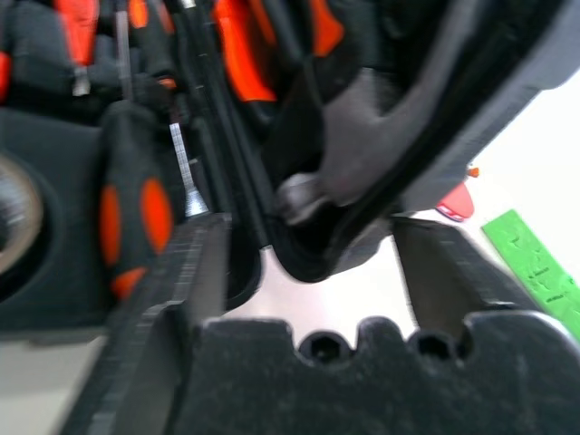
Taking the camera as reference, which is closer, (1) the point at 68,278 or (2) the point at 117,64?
(1) the point at 68,278

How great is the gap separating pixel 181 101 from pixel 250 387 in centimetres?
16.3

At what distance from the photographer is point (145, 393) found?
60 millimetres

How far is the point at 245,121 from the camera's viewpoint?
0.165 m

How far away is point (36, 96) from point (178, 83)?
0.065 metres

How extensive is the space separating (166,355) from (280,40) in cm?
12.9

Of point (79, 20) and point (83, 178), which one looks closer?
point (83, 178)

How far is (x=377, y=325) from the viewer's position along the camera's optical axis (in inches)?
2.44

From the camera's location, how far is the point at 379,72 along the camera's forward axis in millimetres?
97

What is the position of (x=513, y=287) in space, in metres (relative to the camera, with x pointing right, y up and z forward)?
(0.042, -0.013, 0.066)

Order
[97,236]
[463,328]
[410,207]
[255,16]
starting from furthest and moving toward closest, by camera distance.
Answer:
[255,16] > [97,236] > [410,207] > [463,328]

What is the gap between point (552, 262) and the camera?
35.4cm

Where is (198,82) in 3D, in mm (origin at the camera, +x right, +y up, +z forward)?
(-43, 66, 176)

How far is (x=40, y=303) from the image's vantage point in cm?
10.8

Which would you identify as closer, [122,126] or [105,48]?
[122,126]

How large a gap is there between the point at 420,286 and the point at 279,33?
115 millimetres

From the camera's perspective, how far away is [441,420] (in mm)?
47

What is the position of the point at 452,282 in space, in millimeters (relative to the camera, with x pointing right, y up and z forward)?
(33, -13, 72)

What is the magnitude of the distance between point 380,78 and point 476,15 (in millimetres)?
25

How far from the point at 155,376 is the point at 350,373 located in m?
0.034

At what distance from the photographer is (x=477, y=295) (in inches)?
2.55

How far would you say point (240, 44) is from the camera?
16.6 centimetres

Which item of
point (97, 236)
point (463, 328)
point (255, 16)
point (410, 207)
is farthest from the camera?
point (255, 16)
